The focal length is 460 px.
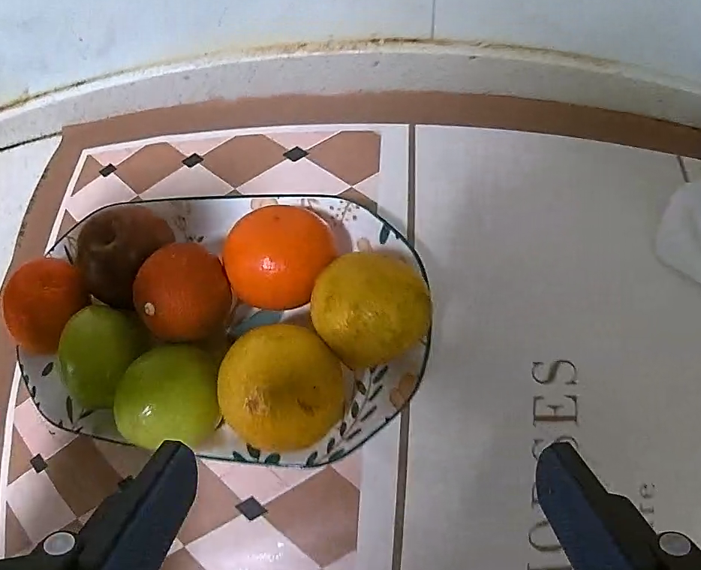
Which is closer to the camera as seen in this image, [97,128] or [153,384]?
[153,384]

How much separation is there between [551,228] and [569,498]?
238mm

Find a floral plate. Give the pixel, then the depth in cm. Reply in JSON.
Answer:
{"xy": [368, 411], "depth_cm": 23.7}

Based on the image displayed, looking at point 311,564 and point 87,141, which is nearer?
point 311,564

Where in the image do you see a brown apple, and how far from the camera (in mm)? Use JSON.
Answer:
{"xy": [121, 254], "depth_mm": 240}

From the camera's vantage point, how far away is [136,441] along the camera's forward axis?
21.0cm

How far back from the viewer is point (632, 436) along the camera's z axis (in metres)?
0.232

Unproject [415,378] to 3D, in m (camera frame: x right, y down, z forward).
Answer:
(0.033, 0.047, 0.232)

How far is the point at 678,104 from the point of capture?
301 millimetres

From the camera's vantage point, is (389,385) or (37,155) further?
(37,155)

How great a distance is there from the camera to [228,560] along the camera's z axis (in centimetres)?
22.8

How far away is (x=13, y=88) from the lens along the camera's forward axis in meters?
0.336

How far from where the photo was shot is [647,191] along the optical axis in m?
0.296

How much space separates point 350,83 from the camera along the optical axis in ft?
1.126

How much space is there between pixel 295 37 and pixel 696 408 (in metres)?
0.387

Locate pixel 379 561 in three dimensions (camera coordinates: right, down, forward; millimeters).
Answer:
(15, 151, 222)

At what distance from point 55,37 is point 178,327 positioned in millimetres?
291

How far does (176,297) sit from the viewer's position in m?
0.223

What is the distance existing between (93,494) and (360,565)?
17.9 centimetres
